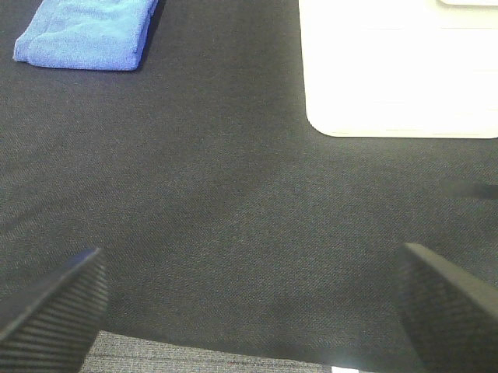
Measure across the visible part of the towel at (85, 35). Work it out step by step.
Physical size ≈ 16.4 cm
Opposite edges: (19, 35), (147, 35)
Size in the image = 147 − 19 = 128 px
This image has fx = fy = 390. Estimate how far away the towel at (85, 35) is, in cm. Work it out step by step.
Distance = focal length × physical size ÷ size in the image = 390 × 16.4 ÷ 128 = 50.0 cm
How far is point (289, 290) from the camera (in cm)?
33.1
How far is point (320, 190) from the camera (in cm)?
38.4
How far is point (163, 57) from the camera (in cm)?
50.1
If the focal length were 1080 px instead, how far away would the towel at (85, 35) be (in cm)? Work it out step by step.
Distance = focal length × physical size ÷ size in the image = 1080 × 16.4 ÷ 128 = 138.4 cm
